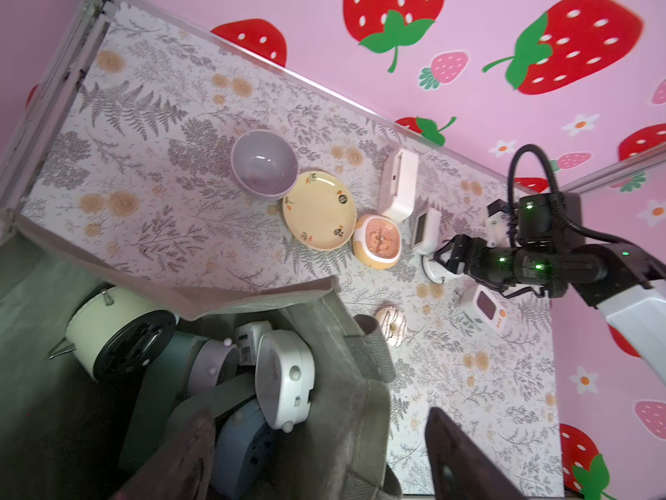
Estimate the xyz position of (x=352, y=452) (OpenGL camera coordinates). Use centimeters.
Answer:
(1.6, -16.1, -23.3)

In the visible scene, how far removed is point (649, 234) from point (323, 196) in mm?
739

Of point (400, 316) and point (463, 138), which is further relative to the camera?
point (463, 138)

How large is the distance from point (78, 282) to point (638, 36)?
83.6 centimetres

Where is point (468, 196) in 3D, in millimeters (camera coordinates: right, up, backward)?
(343, 126, -735)

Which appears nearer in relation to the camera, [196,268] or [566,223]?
[566,223]

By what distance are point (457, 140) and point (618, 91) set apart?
0.945 feet

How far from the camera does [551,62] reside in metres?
0.54

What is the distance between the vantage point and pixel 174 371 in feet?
1.04

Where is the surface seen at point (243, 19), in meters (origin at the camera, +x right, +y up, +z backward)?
(-0.168, 0.400, -0.527)

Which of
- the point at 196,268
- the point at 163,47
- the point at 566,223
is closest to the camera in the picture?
the point at 566,223

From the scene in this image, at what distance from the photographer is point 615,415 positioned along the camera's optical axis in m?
0.62

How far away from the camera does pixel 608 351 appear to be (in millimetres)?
659

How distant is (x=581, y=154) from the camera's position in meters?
0.73

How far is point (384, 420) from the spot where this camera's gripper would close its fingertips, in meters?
0.16

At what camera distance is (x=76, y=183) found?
41.1 cm

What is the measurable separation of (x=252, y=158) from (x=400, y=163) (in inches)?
11.61

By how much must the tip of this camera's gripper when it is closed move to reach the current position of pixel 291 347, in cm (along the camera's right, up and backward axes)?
(-4.4, -4.9, -21.5)

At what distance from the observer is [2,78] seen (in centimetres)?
40.9

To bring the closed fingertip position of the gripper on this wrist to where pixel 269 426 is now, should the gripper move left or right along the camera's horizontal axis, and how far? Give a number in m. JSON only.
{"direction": "left", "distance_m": 0.067}

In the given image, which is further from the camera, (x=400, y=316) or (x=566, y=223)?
(x=400, y=316)

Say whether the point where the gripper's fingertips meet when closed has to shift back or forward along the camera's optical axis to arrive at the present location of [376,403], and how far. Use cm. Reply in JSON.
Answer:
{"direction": "forward", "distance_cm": 13.8}

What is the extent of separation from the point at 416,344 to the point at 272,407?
1.179 feet

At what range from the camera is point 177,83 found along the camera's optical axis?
0.51 m

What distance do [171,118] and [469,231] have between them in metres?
0.68

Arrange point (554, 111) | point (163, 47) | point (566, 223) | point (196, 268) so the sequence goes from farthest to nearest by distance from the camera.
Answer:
1. point (554, 111)
2. point (163, 47)
3. point (196, 268)
4. point (566, 223)

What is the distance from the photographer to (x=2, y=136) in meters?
0.39
